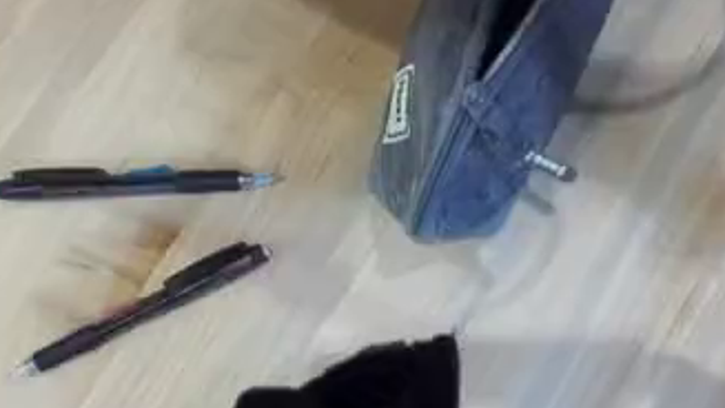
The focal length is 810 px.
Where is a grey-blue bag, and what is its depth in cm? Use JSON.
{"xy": [446, 120], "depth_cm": 34.8}
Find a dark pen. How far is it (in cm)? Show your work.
Pixel: (233, 262)
Endpoints: (18, 366), (265, 247)
Apparent size = √((265 − 18)² + (366 − 247)²) = 274 px
Real size ≈ 14.0 cm
Distance = focal length × real size / apparent size = 810 × 14.0 / 274 = 41.4 cm
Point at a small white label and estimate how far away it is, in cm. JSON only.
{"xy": [402, 100], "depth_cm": 39.3}
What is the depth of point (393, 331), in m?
0.426
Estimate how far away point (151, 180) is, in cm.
42.4
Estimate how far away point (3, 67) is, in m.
0.437
